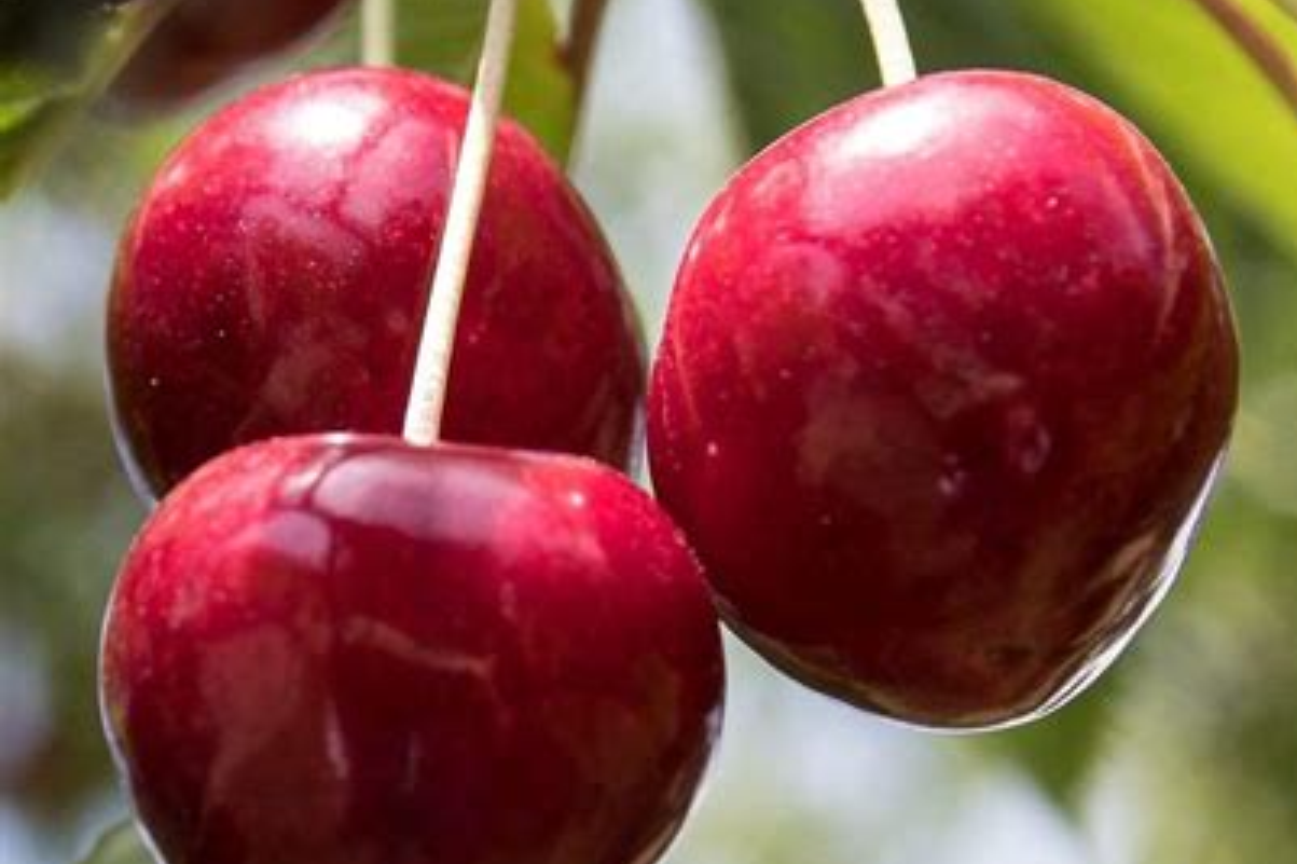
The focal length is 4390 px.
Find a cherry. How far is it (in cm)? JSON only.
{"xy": [942, 396], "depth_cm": 16.4}
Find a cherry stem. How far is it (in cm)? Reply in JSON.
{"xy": [483, 95], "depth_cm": 17.7}
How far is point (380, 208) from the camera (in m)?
0.18
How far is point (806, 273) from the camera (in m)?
0.17
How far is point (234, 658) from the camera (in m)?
0.16
